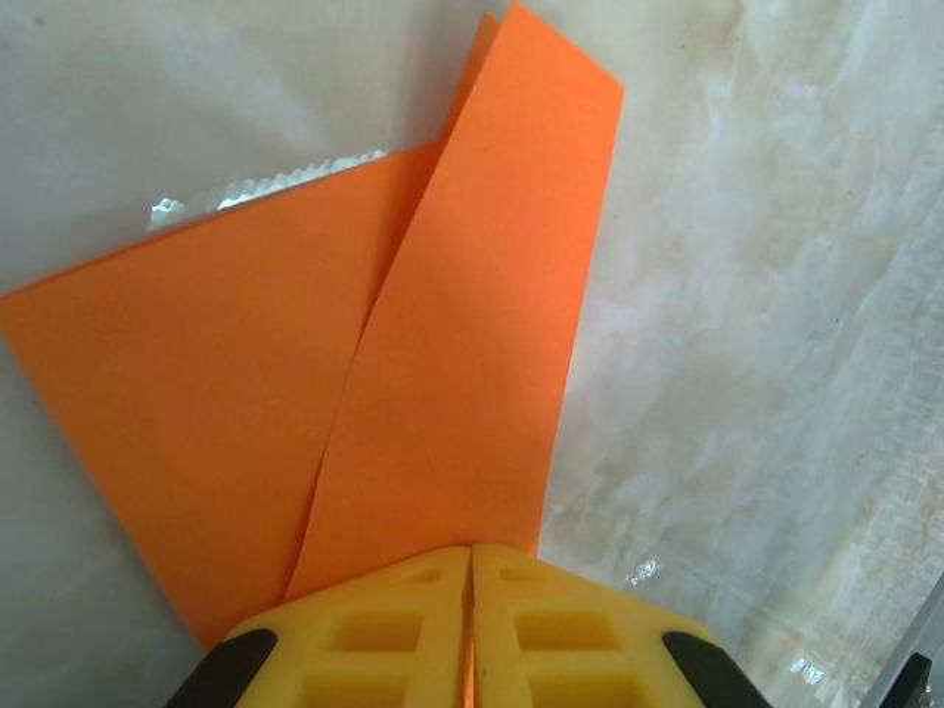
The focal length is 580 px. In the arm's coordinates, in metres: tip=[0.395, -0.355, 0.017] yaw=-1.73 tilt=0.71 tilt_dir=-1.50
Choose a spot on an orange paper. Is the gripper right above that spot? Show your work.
Orange paper: at (437, 456)
Where the gripper would land: (467, 570)
Error right in the image ≈ -0.008 m
Error up in the image ≈ 0.023 m
Image right, in the arm's axes = (cos(yaw), sin(yaw)) = (cos(-1.73), sin(-1.73)) = (-0.159, -0.987)
Image up, in the arm's axes = (-sin(yaw), cos(yaw)) = (0.987, -0.159)
Move = error right × image right + error up × image up = -0.008 × (-0.159, -0.987) + 0.023 × (0.987, -0.159) = (0.024, 0.004) m
Goal = tip + move = (0.395, -0.355) + (0.024, 0.004) = (0.419, -0.351) m
Distance to move = √(0.024² + 0.004²) = 0.024 m
Lined up (within 0.02 m)? 0.024 ≥ 0.02, so no
